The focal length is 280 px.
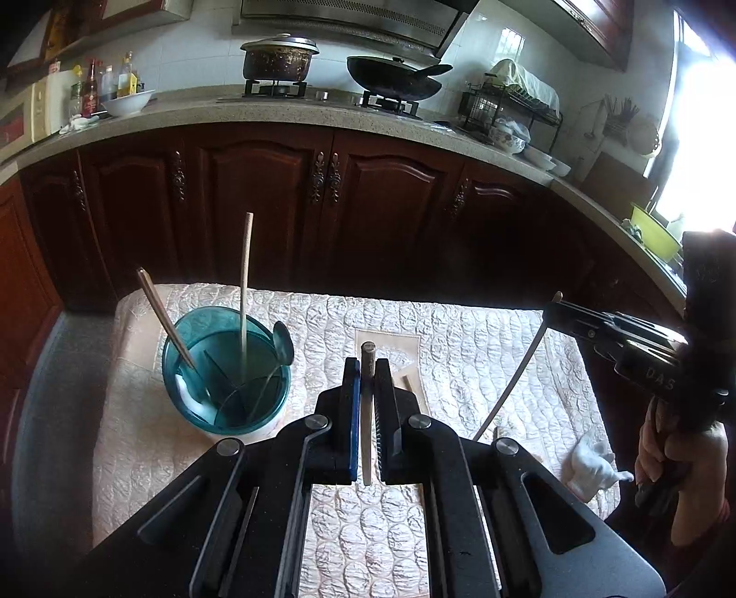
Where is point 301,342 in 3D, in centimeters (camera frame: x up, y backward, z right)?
(-5.9, -39.9, -9.1)

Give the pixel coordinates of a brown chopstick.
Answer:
(367, 414)

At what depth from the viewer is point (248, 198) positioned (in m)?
0.72

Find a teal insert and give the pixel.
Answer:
(226, 391)

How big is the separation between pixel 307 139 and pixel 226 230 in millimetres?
363

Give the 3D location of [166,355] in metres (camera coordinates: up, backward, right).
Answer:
(-0.049, -0.209, -0.180)

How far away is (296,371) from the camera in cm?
38.1

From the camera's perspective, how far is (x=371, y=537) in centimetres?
23.6

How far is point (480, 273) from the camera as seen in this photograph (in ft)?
3.63

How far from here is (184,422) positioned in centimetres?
28.0

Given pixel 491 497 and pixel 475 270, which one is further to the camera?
pixel 475 270

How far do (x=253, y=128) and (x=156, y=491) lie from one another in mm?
758

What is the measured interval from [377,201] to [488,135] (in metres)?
0.61

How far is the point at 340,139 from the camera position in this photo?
655 millimetres

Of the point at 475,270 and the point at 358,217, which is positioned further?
the point at 475,270

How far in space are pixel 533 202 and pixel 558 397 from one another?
779mm

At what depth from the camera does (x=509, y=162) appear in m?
0.75

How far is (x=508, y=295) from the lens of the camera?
43.24 inches

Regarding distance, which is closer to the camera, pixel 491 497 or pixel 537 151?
pixel 491 497
